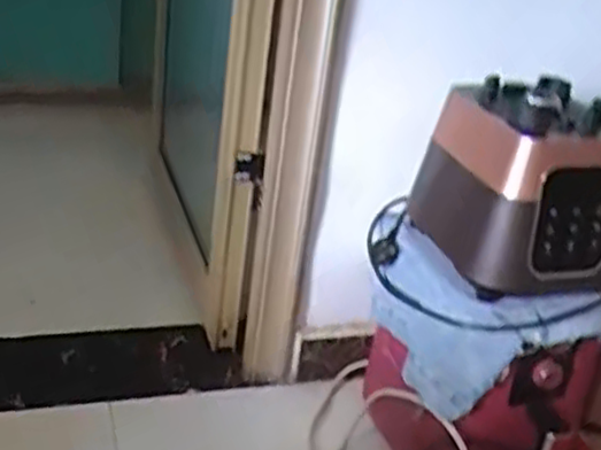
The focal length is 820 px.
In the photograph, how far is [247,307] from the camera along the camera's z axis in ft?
4.06

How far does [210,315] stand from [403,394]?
352mm

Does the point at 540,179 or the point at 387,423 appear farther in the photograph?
the point at 387,423

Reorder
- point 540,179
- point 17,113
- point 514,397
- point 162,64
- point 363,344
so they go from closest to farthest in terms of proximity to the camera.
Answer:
point 540,179, point 514,397, point 363,344, point 162,64, point 17,113

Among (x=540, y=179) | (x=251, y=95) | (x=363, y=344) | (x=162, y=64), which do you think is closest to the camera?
(x=540, y=179)

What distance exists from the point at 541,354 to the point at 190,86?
93.8cm

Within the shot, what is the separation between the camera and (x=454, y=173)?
40.69 inches

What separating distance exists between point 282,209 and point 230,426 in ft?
1.04

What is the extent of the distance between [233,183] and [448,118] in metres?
0.33

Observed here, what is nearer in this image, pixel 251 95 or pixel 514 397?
pixel 514 397

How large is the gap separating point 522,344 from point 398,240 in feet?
0.69

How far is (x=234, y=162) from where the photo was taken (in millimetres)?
1153

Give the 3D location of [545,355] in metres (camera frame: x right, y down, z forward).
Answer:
(0.283, 0.151, 0.966)

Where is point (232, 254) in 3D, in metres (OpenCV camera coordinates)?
(-0.100, 0.043, 1.215)

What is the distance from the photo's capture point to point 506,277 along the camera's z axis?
0.93 m

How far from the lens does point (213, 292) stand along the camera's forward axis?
125.7cm

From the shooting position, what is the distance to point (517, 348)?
0.93m

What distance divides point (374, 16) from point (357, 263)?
1.247 ft

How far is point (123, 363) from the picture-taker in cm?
124.2

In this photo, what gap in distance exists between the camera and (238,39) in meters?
1.08

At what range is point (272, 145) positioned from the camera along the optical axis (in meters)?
1.12

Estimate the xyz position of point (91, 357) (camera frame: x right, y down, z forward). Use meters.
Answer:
(-0.319, 0.202, 1.244)

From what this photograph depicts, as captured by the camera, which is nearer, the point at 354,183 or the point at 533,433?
the point at 533,433
